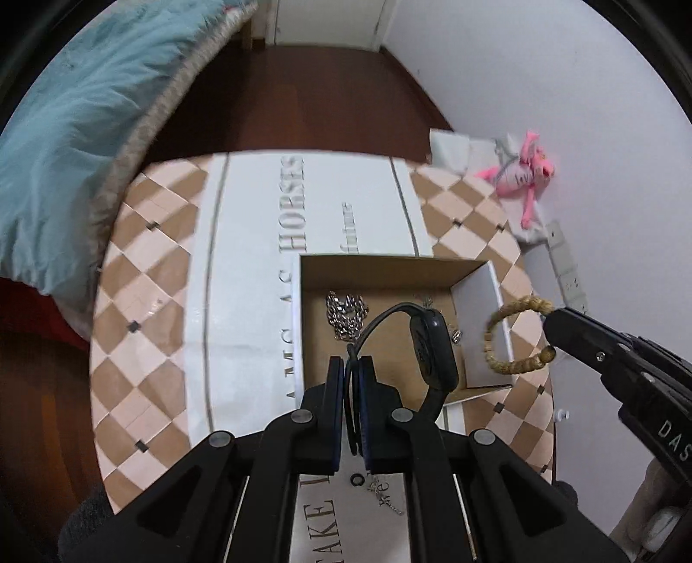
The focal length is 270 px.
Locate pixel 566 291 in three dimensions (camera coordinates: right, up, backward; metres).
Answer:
(0.694, 0.011, -0.634)

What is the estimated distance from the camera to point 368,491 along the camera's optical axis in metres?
0.200

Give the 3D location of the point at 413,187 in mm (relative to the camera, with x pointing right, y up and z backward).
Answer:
(90, 146, -335)

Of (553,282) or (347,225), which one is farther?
(553,282)

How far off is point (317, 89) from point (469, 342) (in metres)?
1.475

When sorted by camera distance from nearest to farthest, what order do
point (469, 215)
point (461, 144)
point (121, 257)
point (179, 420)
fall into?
point (179, 420), point (121, 257), point (469, 215), point (461, 144)

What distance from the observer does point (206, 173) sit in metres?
0.280

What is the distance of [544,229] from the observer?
0.687m

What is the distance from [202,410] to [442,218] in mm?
352

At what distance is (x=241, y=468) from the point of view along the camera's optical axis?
0.209 feet

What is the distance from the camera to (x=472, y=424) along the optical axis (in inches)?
9.48

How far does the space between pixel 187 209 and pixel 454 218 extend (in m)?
0.342

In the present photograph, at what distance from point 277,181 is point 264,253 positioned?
10.1cm

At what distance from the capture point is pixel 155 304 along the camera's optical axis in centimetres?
21.7

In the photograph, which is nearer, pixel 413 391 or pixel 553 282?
pixel 413 391

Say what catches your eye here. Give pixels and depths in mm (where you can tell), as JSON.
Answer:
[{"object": "black watch", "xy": [433, 351], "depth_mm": 104}, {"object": "small dark ring", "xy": [357, 480]}, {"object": "table", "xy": [143, 277], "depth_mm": 222}]

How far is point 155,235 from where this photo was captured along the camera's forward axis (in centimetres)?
24.0

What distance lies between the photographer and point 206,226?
0.843 ft
